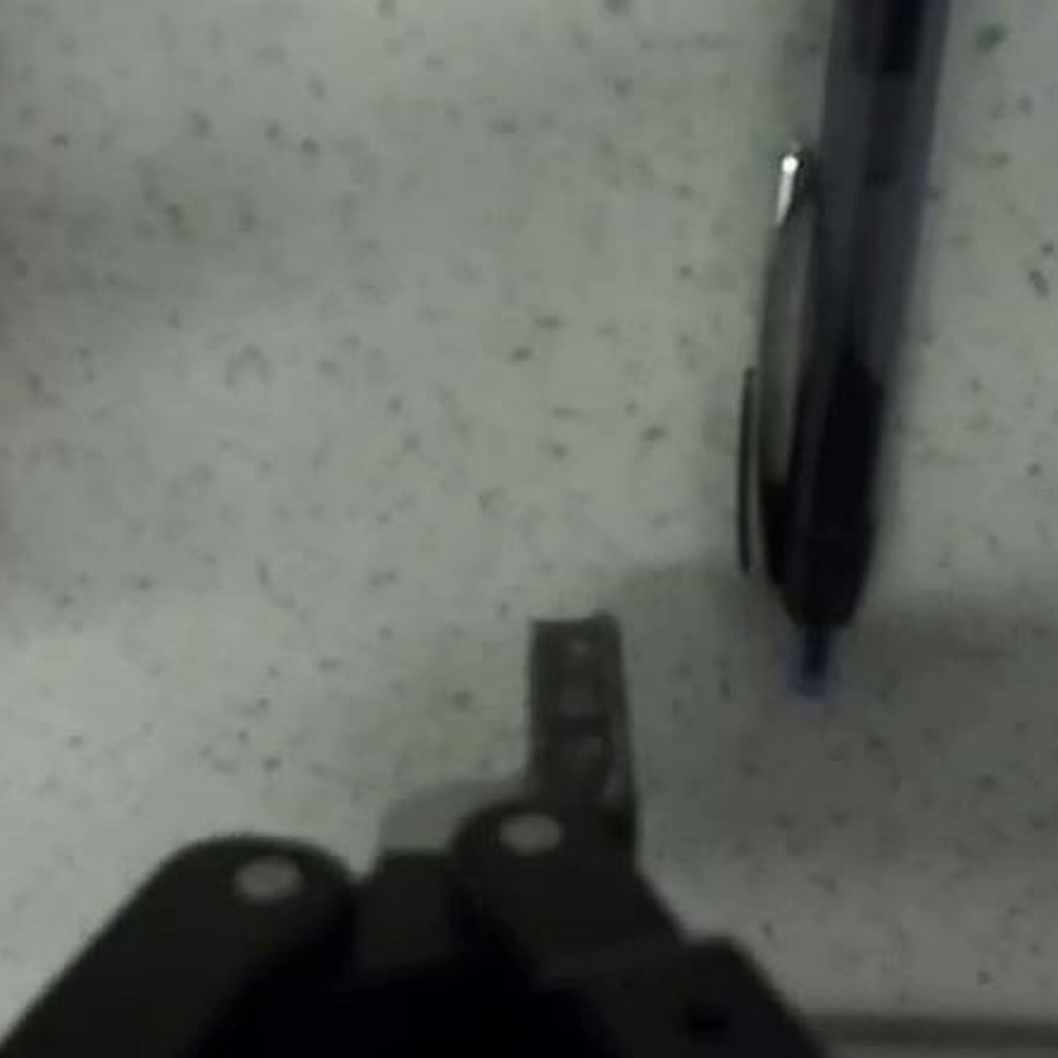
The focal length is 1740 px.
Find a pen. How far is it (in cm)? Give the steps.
Position in the image: (878, 143)
Edge pixels: (791, 150), (928, 170)
Span in the image = √((928 - 791)² + (170 - 150)²) = 138 px
Physical span ≈ 1.3 cm
Depth = focal length · physical span / span in the image = 1740 · 1.3 / 138 = 16.4 cm
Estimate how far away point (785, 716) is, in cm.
19.7
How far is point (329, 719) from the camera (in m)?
0.200
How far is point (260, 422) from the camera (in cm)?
18.2
